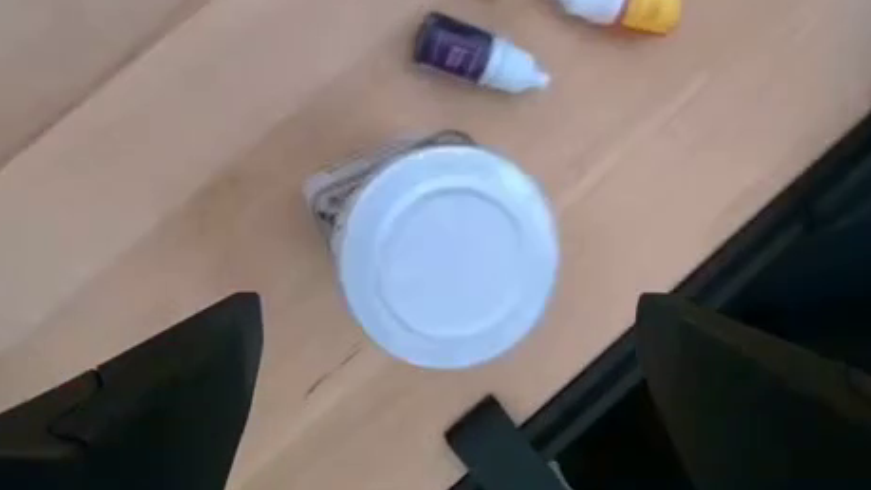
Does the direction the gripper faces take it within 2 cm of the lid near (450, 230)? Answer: Yes.
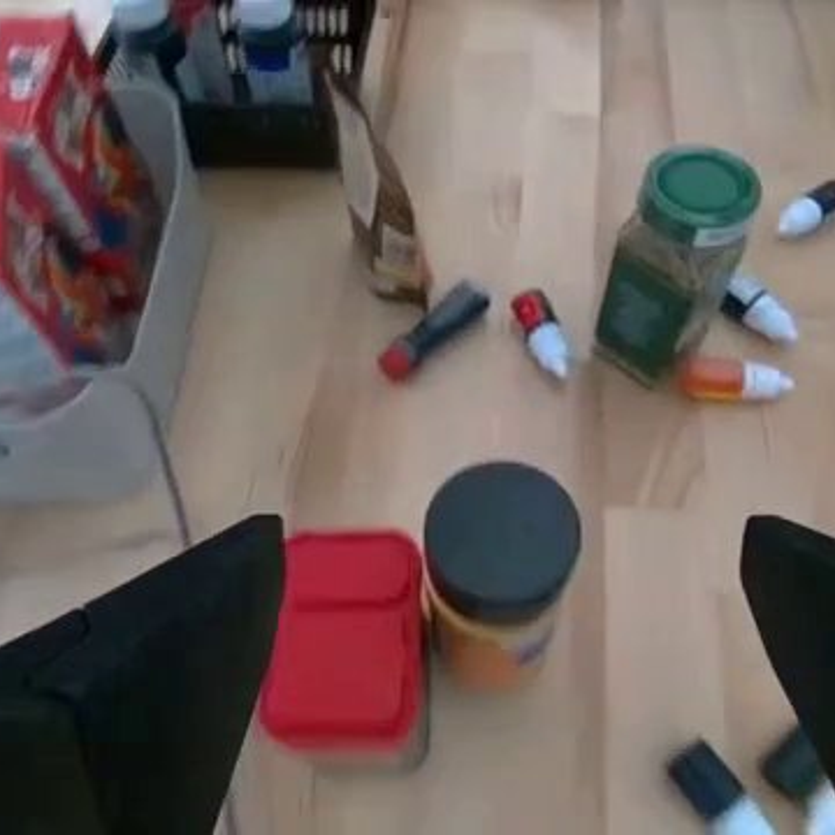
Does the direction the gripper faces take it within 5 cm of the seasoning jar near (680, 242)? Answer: No.
